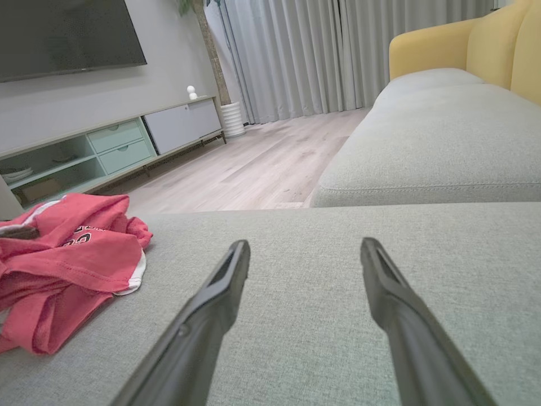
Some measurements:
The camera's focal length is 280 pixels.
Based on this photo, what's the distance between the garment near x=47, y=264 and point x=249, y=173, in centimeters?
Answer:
Somewhere around 169.5 cm.
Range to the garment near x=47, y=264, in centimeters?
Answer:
Approximately 27.0 cm.
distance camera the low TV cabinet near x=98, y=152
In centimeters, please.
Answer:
Close to 199.8 cm.
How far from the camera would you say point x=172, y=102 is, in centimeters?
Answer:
I'd say 295.8 cm.
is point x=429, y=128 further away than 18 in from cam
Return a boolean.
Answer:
true
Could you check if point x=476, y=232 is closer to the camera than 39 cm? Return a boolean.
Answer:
true
